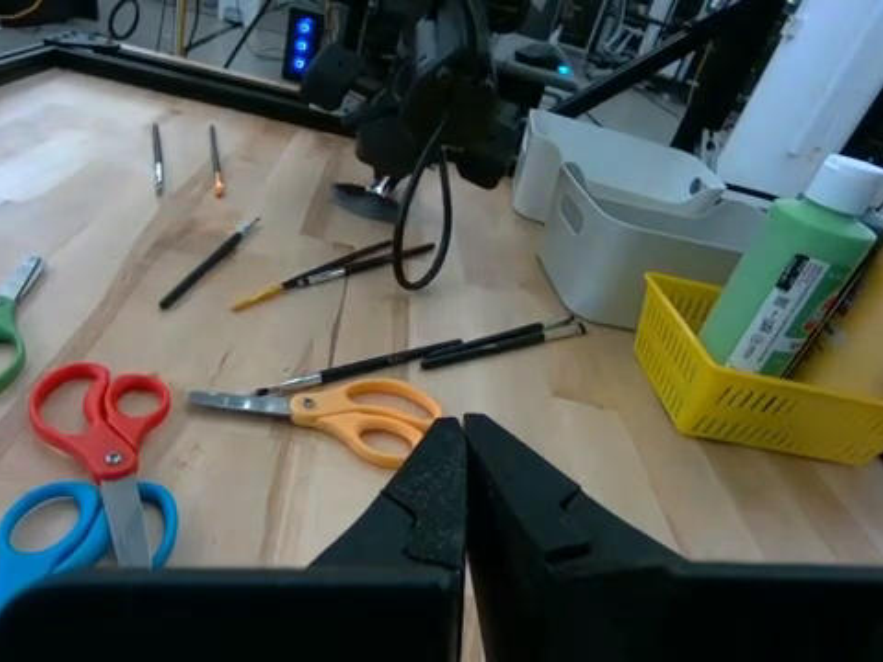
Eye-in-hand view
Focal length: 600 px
Would the test x < width / 2 evaluate to true for the green bottle at x=812, y=241? Format: JSON
Answer: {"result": "no"}
Which of the green bottle at x=812, y=241 or the scissors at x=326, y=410 does not have the other one to its right, from the camera's view? Format: JSON
Answer: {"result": "the green bottle"}
